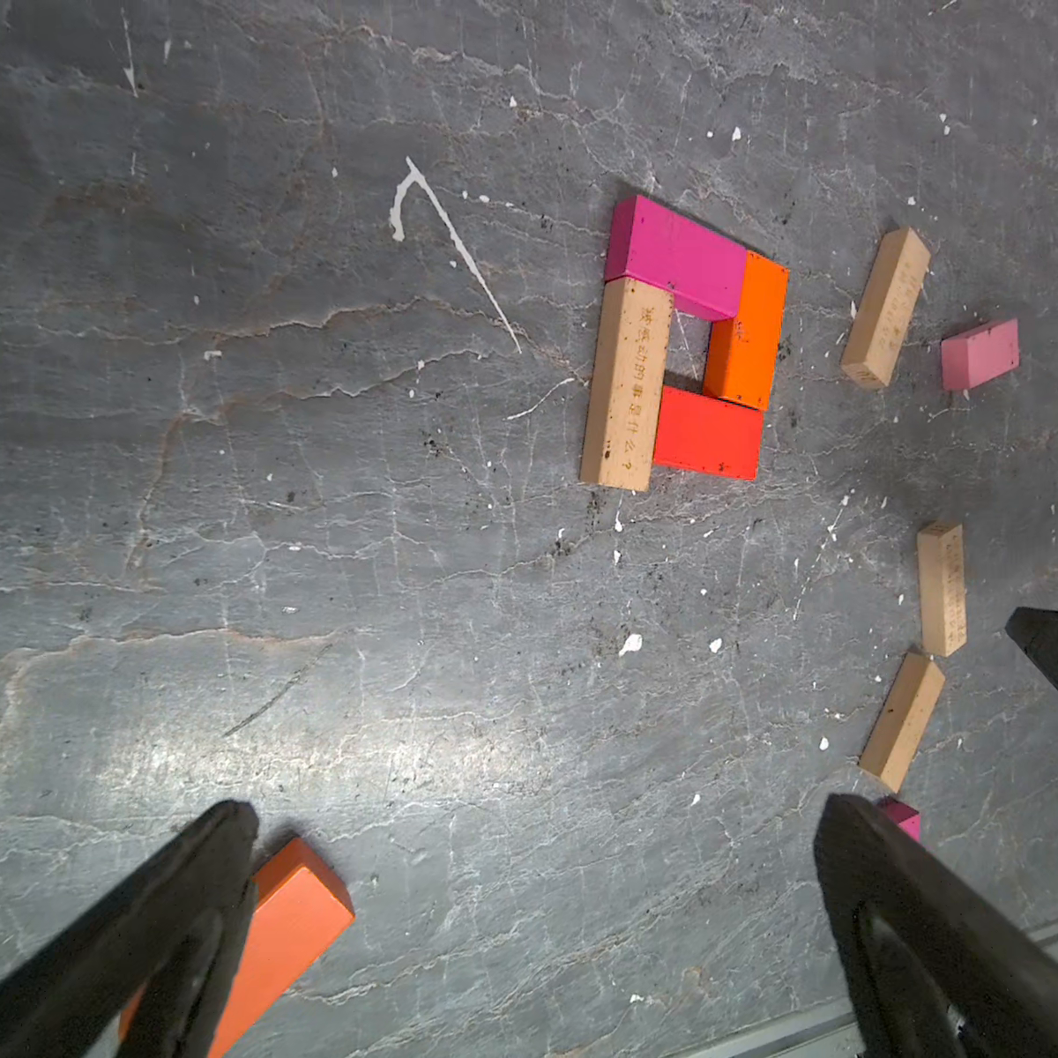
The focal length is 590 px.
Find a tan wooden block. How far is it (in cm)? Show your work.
Location: (638, 306)
Opposite edges: (593, 378), (661, 387)
Size in the image = √((661 − 593)² + (387 − 378)²) = 69 px
True size ≈ 2.8 cm
Depth = focal length × true size / size in the image = 590 × 2.8 / 69 = 23.9 cm
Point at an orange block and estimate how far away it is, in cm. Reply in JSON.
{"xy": [744, 336], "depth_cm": 25.7}
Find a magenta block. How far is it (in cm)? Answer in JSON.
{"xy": [667, 251], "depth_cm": 23.2}
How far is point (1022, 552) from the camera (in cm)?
43.6
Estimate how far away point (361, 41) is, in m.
0.18
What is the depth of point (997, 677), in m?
0.44
